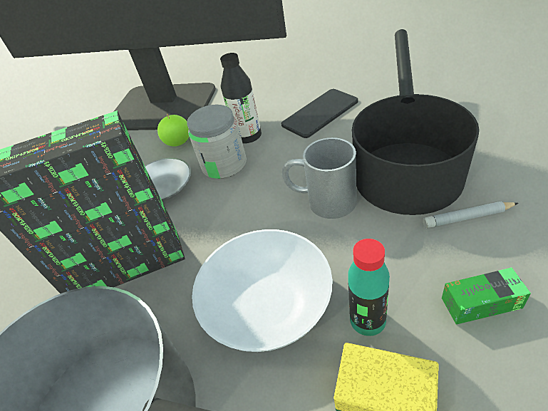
Question: the spot at (55, 325) further from lens than the bowl located at (169, 176)
Yes or no?
Answer: no

Question: Estimate how far from the lens the bottle located at (239, 97) is.
Answer: ~71.2 cm

Question: Guess how far the box located at (484, 295) is from the lens.
Answer: ~45.8 cm

Question: How far away from the viewer does the spot at (116, 54) sit?
Answer: ~117.4 cm

Question: Is the spot at (419, 230) located more distant from the camera compared to the spot at (402, 372)? Yes or no?
Answer: yes

Question: Is it more than 80 cm from the camera to the spot at (127, 295)? Yes or no?
Answer: no

